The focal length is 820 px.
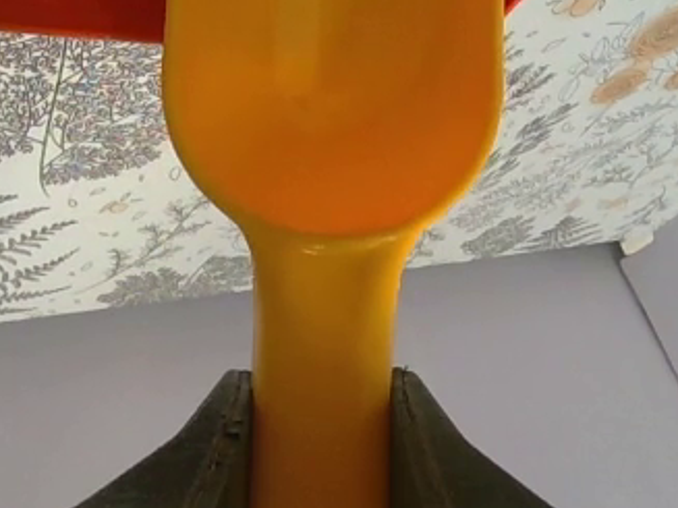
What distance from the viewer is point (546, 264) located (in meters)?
0.67

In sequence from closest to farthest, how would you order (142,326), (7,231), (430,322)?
(7,231)
(142,326)
(430,322)

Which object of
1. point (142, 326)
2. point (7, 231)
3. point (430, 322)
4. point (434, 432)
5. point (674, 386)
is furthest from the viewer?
point (674, 386)

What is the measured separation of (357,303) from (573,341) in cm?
56.7

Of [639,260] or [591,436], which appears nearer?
[591,436]

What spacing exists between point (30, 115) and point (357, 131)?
208 mm

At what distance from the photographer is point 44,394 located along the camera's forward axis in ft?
1.50

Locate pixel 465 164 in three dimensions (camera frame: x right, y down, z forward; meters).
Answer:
(0.018, -0.013, 0.114)

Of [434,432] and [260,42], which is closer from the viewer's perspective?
[434,432]

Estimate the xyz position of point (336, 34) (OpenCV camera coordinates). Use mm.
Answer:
(0, -31, 115)

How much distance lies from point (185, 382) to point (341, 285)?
1.307 ft

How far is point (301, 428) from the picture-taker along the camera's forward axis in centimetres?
9.9

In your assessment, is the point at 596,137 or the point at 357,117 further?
the point at 596,137

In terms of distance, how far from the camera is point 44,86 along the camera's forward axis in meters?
0.27

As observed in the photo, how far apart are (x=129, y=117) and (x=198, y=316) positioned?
0.23 meters

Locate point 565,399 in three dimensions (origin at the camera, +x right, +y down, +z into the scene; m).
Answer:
(0.170, 0.109, 0.624)

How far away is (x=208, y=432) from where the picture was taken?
0.290 feet

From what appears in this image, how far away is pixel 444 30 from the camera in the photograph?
11.6 cm

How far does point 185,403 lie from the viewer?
0.49 metres

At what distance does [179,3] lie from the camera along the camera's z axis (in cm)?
11.0

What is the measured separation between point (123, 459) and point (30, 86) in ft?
0.86

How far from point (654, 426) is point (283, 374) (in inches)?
24.16

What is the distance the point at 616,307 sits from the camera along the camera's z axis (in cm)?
68.4
